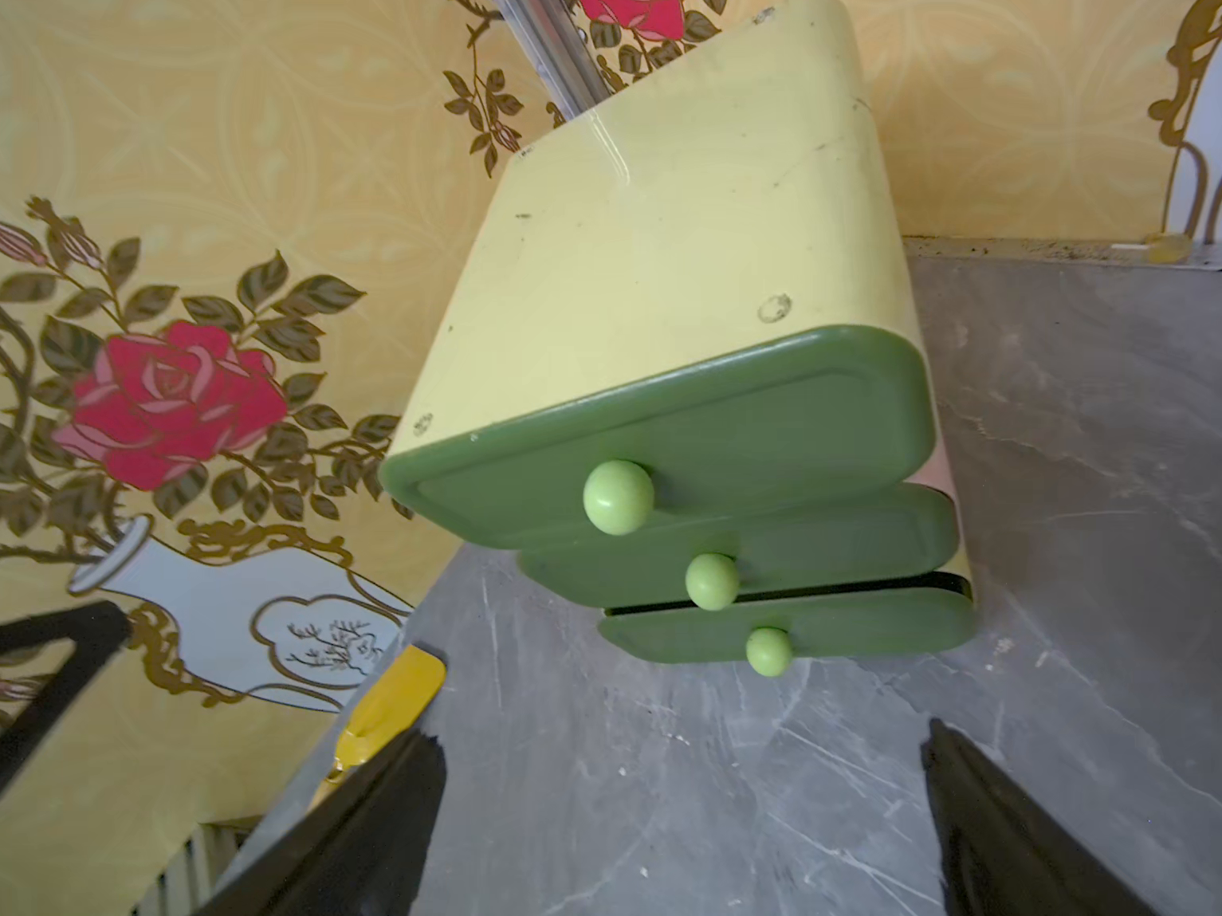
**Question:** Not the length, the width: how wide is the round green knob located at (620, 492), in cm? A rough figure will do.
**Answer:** roughly 2 cm

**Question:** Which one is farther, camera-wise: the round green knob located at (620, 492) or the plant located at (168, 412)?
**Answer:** the plant

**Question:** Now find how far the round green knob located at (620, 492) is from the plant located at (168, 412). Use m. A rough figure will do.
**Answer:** roughly 0.44 m

